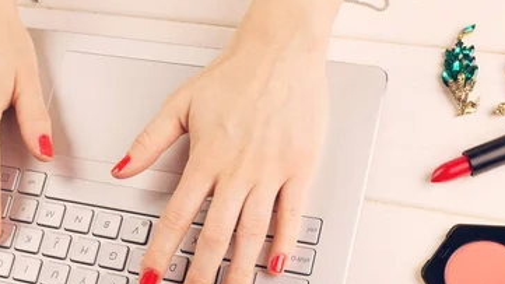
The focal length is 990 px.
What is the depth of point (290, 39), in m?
0.66
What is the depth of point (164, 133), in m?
0.65
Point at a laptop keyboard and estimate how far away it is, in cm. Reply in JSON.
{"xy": [44, 269], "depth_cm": 66.5}
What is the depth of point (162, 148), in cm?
65.3
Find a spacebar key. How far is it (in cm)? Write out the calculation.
Pixel: (107, 195)
Opposite edges: (46, 185), (165, 204)
Apparent span = sqrt((165 - 46)^2 + (204 - 185)^2) = 121 px
Actual span ≈ 8.1 cm
Distance from the camera = focal length * actual span / apparent span = 990 * 8.1 / 121 = 66.3 cm
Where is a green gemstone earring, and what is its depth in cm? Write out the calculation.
Pixel: (460, 73)
Opposite edges: (460, 31), (462, 115)
Apparent span = sqrt((462 - 460)^2 + (115 - 31)^2) = 84 px
Actual span ≈ 5.7 cm
Distance from the camera = focal length * actual span / apparent span = 990 * 5.7 / 84 = 67.2 cm
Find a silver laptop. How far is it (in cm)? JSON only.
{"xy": [45, 274], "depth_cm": 66.4}
